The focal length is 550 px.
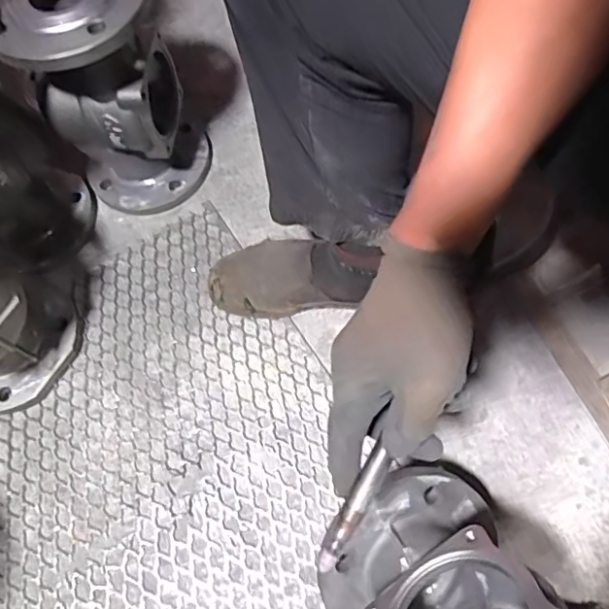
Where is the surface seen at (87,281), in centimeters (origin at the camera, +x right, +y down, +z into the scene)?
(-29.6, -3.3, 75.0)

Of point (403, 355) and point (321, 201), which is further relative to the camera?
point (321, 201)

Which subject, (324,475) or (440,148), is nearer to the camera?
(440,148)

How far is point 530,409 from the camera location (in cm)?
65.7

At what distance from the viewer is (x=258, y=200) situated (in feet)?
2.591

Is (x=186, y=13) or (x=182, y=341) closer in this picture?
(x=182, y=341)

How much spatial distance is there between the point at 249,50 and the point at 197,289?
0.376 metres

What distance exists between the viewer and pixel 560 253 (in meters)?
0.715

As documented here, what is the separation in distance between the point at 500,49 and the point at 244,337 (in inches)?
19.35

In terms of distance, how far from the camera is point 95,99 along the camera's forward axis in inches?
24.40

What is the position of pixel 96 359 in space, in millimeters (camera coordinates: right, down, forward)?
(-264, 69, 706)

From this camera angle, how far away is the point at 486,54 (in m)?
0.295

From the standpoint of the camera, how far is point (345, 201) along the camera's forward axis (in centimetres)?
52.3

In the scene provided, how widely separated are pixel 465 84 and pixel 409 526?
0.397m

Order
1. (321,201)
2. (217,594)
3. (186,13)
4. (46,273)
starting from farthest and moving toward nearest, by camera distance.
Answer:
1. (186,13)
2. (46,273)
3. (217,594)
4. (321,201)

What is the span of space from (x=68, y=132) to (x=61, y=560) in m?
0.497

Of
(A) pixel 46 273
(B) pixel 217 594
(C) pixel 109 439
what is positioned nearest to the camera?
(B) pixel 217 594

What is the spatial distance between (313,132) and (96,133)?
1.181 feet

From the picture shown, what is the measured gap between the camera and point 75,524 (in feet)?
2.075

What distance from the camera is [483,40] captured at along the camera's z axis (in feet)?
0.967

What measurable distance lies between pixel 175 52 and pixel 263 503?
0.705 meters

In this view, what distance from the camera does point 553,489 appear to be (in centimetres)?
62.9

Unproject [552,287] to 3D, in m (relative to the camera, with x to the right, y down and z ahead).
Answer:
(0.324, -0.022, 0.719)
